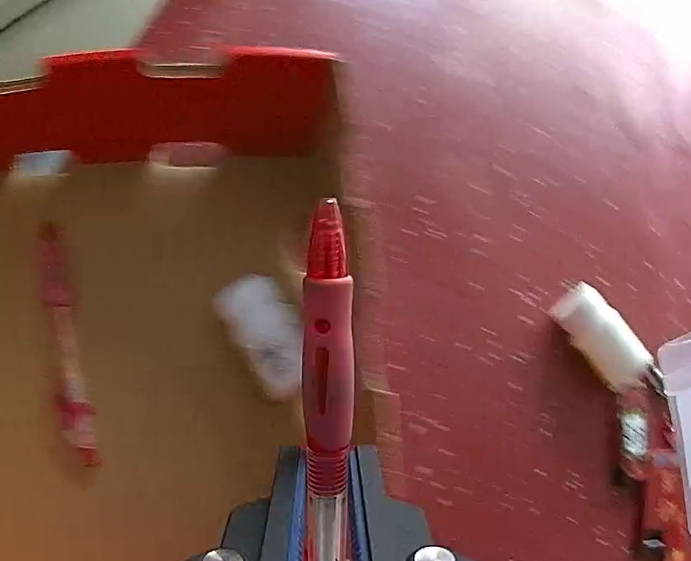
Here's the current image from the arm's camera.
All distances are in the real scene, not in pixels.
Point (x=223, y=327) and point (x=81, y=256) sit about 9.0cm from each other.
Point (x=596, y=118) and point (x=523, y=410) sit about 26.1cm from each other.
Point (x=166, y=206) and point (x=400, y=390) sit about 16.4cm from each other.
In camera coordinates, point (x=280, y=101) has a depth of 25.2cm.
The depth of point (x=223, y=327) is 25.6cm.
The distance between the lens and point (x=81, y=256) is 25.3cm.
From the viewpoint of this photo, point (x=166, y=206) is 27.3cm away.
